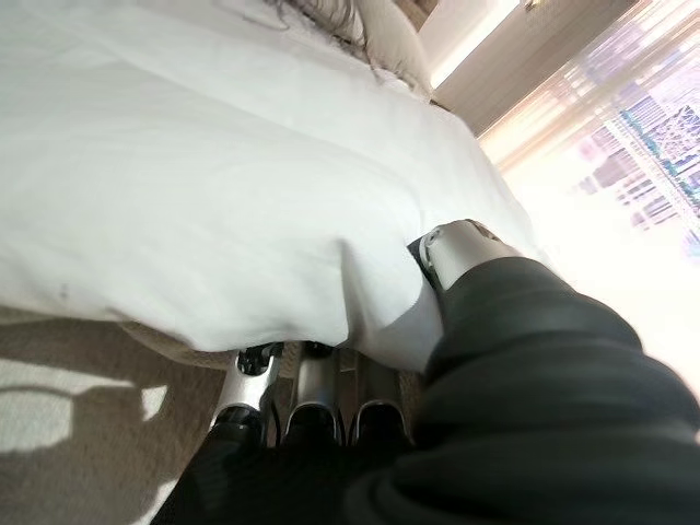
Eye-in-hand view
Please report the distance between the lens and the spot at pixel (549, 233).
2.58 m.
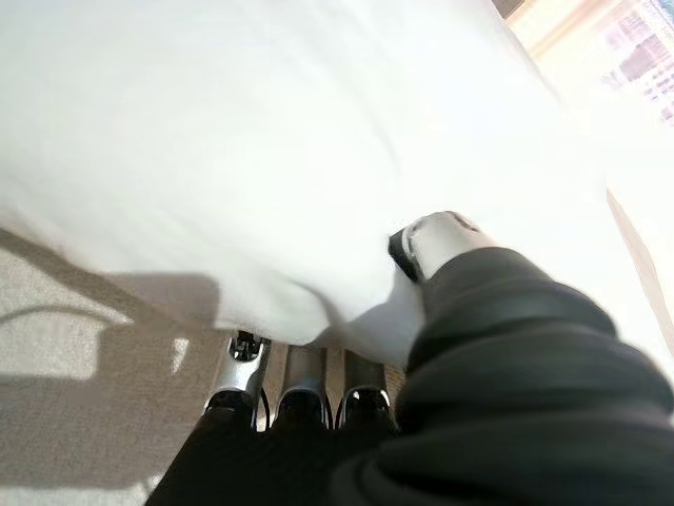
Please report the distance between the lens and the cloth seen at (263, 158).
0.08 m.
